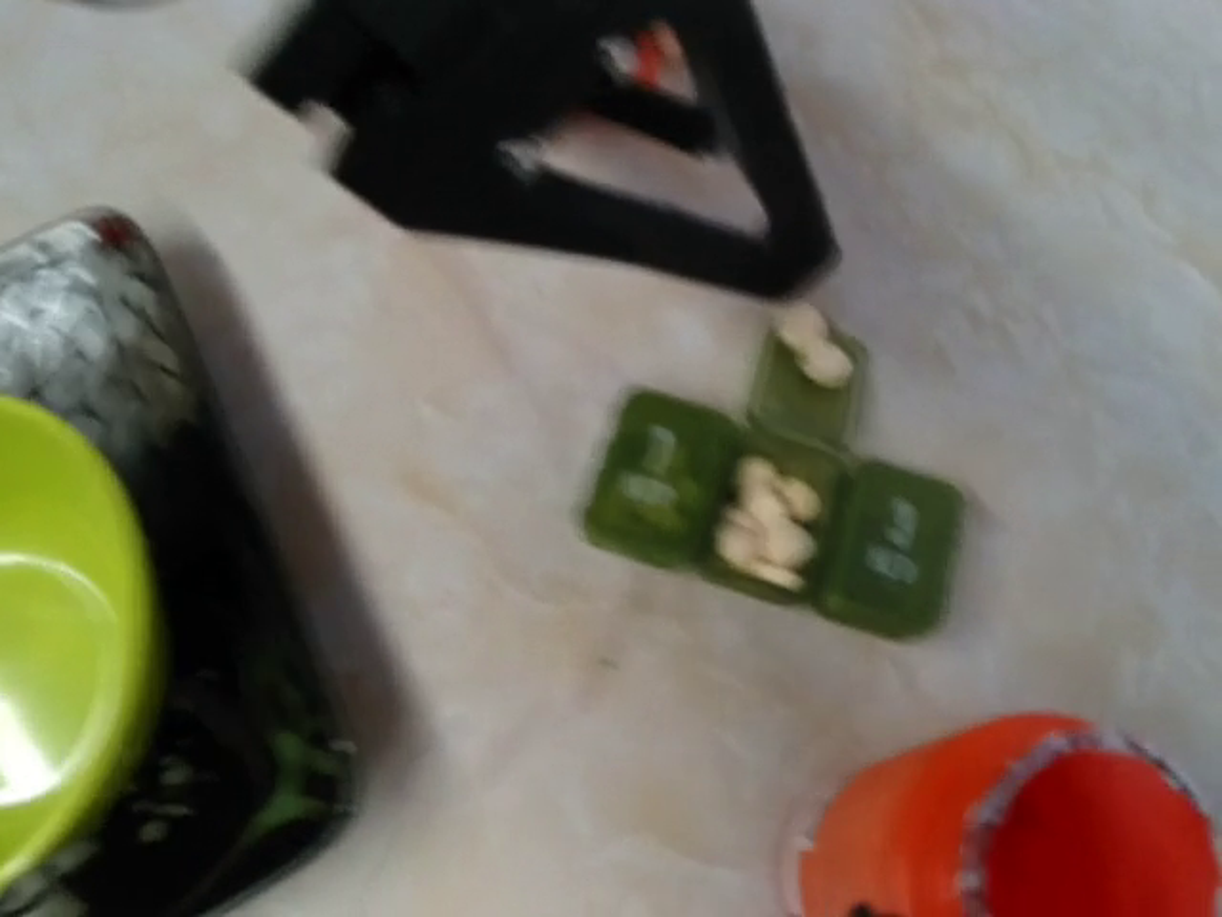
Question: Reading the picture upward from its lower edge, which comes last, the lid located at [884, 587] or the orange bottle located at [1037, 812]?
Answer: The lid

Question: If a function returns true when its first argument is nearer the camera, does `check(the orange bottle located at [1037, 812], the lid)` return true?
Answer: Yes

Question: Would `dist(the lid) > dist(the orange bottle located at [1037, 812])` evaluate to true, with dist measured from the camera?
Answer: Yes

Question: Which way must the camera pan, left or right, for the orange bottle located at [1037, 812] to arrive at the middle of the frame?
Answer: Right

